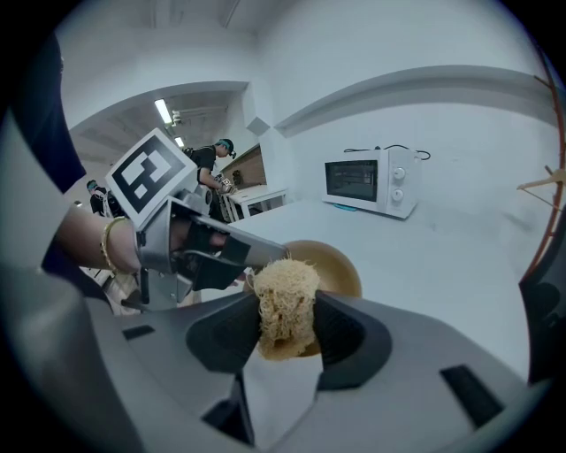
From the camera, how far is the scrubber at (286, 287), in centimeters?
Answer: 9.1
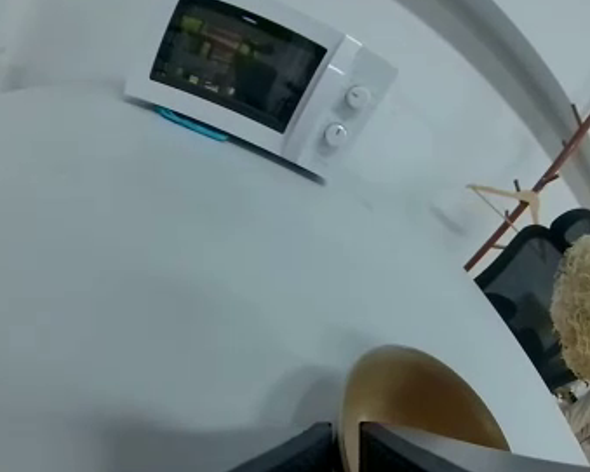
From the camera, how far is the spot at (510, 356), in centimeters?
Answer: 29.8
